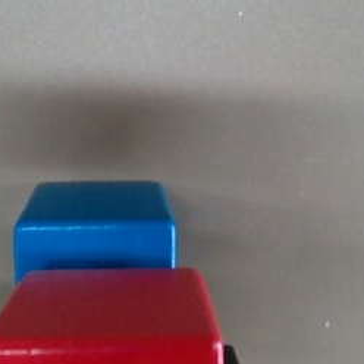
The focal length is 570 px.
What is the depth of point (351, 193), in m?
0.23
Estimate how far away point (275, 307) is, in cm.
23.5
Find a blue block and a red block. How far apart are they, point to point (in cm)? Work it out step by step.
Blue block: pixel (94, 229), depth ~ 17.1 cm
Red block: pixel (100, 357), depth ~ 11.9 cm
Gap across the image ~ 2.2 cm
Depth gap = 17.1 - 11.9 = 5.2 cm
Total distance = sqrt(gap across the image**2 + depth gap**2) = sqrt(2.2**2 + 5.2**2) = 5.6 cm
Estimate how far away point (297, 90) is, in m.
0.21
